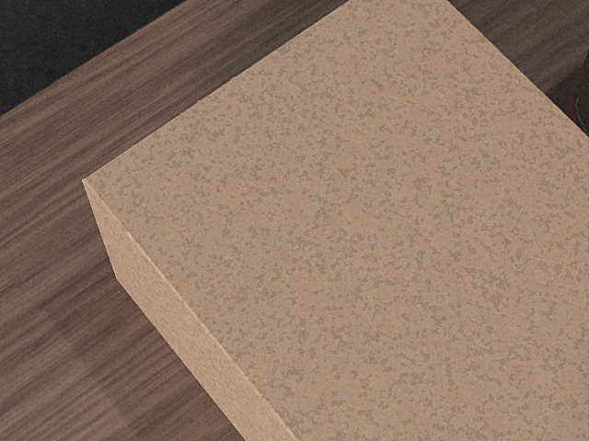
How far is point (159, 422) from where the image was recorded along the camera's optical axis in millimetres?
416

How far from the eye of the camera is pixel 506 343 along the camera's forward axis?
34.1 centimetres

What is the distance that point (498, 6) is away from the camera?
1.614ft

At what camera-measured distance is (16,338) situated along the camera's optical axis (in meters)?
0.429

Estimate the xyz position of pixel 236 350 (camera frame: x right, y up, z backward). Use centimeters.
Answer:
(-1.7, -3.8, -33.9)

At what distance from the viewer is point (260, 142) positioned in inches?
14.48

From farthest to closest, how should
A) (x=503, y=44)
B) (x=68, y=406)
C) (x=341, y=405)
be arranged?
(x=503, y=44) > (x=68, y=406) > (x=341, y=405)

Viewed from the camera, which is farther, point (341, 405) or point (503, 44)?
point (503, 44)

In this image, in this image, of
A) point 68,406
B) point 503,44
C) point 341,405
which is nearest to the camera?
point 341,405

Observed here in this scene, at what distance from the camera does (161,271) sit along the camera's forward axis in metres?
0.349

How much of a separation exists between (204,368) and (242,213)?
6.3 centimetres

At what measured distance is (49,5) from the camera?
67.4 centimetres

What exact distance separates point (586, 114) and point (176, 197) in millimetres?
169

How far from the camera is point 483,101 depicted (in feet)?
1.230

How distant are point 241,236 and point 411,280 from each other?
5.3 cm

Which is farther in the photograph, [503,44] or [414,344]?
[503,44]

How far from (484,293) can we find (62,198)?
18.3 cm

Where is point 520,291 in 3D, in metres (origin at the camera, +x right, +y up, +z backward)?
(0.067, -0.021, -0.348)

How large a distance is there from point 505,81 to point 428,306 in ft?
0.272

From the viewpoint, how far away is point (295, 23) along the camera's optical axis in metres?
0.488

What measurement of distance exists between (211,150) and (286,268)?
0.153 ft

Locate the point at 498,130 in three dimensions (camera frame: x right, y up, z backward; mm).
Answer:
(65, 28, -370)
